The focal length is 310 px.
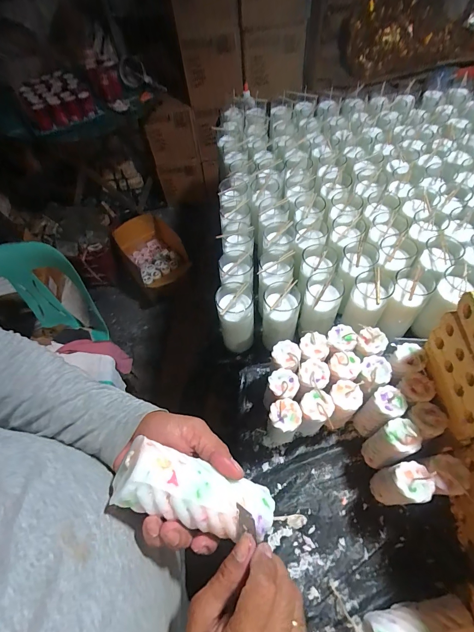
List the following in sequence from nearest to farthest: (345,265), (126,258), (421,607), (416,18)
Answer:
(421,607)
(345,265)
(126,258)
(416,18)

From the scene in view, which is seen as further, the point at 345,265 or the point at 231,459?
the point at 345,265

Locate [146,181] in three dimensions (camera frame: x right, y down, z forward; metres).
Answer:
(-0.566, -0.838, 1.933)

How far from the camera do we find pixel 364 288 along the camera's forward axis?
62.1cm

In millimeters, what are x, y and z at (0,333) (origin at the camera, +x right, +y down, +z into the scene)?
(-272, 20, 357)

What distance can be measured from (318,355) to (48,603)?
0.46m

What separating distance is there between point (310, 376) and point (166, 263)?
1204mm

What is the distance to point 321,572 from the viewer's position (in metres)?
0.49

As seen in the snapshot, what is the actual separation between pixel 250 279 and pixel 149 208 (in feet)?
5.15

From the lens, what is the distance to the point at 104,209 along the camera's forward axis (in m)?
1.60

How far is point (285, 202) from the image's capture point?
28.65 inches

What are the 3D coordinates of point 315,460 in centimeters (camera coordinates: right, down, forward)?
(14.8, 27.2, 58.1)

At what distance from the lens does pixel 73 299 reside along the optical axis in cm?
148.7

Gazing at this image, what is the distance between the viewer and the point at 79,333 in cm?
118.9

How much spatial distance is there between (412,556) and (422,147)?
3.171 ft

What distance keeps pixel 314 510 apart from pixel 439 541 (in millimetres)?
200

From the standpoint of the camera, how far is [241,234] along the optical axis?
2.331 ft

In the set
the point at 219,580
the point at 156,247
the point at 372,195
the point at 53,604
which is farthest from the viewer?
the point at 156,247

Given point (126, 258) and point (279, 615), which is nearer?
point (279, 615)

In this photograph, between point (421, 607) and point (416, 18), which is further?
point (416, 18)

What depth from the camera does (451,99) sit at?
0.99 meters

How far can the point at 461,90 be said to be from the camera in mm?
1015

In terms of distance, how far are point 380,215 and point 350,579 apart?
28.01 inches
